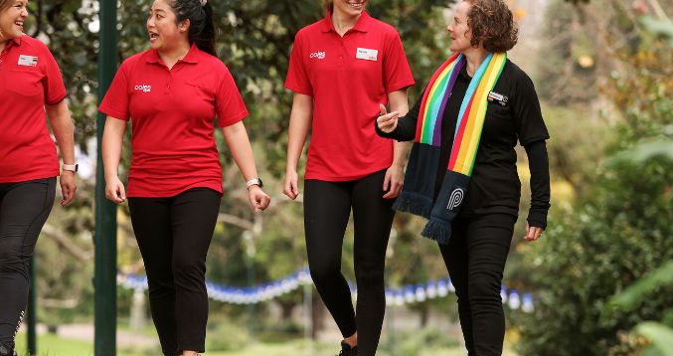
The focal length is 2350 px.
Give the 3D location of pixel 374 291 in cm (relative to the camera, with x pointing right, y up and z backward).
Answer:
(18, -56, -1149)

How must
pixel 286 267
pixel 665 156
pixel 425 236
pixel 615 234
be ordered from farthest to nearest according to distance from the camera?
1. pixel 286 267
2. pixel 615 234
3. pixel 425 236
4. pixel 665 156

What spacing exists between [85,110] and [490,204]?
12.3m

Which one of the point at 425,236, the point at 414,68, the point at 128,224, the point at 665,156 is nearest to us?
the point at 665,156

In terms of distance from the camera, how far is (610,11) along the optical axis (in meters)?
57.1

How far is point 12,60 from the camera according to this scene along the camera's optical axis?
11534mm

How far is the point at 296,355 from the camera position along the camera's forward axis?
191 feet

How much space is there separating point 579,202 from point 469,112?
24131 mm

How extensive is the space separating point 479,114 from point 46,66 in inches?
91.5

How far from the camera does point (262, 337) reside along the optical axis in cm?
7095

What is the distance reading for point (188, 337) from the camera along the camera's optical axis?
37.4ft

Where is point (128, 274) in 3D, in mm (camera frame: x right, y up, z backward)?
(-4814, -2246, -54436)

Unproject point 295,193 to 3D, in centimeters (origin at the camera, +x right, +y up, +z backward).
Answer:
(-20, -8, -1180)

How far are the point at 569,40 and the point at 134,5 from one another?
59.2 metres

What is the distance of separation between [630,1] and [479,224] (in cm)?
4875

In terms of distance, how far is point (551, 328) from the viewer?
90.2 feet

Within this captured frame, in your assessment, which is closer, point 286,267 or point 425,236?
point 425,236

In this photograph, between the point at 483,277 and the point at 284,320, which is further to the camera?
the point at 284,320

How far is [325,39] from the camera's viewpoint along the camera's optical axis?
11.6 m

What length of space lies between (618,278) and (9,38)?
16111 mm

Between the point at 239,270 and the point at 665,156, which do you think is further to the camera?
the point at 239,270

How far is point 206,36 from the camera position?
1193cm

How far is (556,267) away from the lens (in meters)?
28.0
